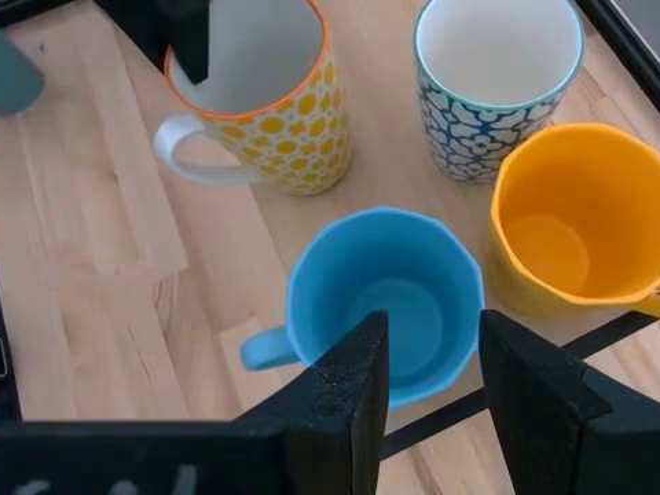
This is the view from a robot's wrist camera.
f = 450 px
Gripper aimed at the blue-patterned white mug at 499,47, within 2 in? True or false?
false

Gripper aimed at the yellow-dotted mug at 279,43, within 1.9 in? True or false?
false

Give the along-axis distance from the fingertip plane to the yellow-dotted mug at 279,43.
approx. 7.4 in

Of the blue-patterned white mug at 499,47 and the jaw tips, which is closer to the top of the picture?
the blue-patterned white mug at 499,47

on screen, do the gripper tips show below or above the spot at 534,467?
above

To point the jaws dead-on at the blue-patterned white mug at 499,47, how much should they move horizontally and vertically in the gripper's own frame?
right 1.6 in, then up 2.9 in

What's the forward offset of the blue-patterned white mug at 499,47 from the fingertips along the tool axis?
approx. 5.9 in

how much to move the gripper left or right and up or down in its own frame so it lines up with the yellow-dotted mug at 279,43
left 3.1 in, then up 3.1 in

